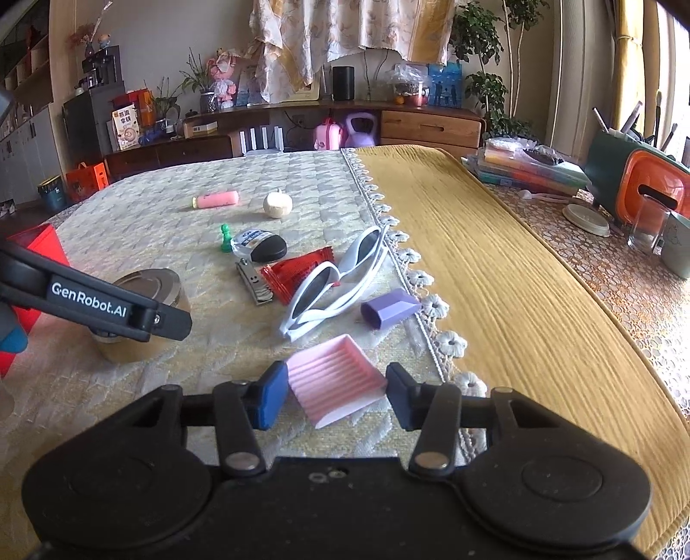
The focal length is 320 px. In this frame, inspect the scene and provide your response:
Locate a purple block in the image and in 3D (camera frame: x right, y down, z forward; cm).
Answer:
(390, 312), at (3.2, 1.2, 19.8)

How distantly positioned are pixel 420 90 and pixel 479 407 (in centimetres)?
170.2

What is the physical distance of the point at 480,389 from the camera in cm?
16.2

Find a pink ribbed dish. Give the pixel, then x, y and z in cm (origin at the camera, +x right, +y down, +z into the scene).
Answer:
[334,375], at (-0.2, 3.7, 14.5)

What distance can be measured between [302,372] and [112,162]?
2513mm

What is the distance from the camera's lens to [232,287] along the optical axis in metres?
0.244

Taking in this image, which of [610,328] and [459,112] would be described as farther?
[459,112]

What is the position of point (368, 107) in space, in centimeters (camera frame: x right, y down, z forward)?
(14.4, -92.8, 139.6)

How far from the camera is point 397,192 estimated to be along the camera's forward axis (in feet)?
1.308

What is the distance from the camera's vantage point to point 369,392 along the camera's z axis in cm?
14.0

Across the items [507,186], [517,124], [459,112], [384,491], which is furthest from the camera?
[459,112]

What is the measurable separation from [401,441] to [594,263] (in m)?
0.310

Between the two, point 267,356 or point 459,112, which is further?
point 459,112

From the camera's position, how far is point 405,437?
0.145 meters

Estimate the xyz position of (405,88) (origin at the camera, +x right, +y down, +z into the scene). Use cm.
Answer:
(33.7, -105.0, 136.8)

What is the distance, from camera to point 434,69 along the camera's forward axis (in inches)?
54.97

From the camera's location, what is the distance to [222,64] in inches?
59.33

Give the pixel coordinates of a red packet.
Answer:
(298, 269)

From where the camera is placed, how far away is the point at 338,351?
0.155 meters

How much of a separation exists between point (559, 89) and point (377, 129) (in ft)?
3.275
